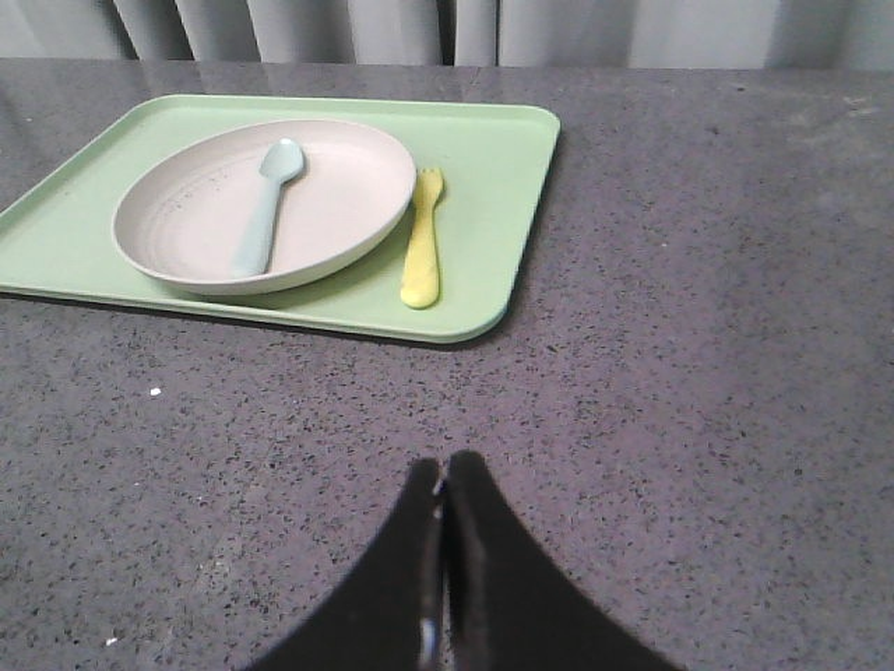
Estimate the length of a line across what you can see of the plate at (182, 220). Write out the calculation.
Real size ≈ 19.1 cm
Edge pixels: (115, 238), (414, 178)
Apparent size = √((414 − 115)² + (238 − 178)²) = 305 px
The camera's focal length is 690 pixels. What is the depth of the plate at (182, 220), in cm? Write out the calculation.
Distance from the camera = focal length × real size / apparent size = 690 × 19.1 / 305 = 43.2 cm
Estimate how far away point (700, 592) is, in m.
0.260
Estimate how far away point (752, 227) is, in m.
0.424
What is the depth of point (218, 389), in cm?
36.2
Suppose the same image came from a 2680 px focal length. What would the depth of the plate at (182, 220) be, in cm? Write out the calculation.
Distance from the camera = focal length × real size / apparent size = 2680 × 19.1 / 305 = 167.8 cm
